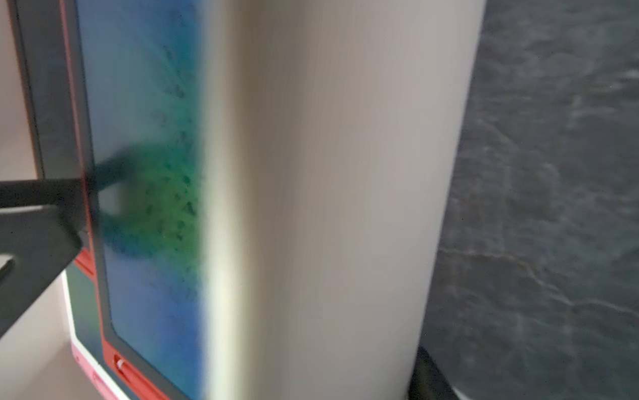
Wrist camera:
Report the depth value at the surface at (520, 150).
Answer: Roughly 0.075 metres
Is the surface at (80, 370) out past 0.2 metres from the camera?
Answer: Yes
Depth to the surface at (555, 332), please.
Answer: Roughly 0.080 metres
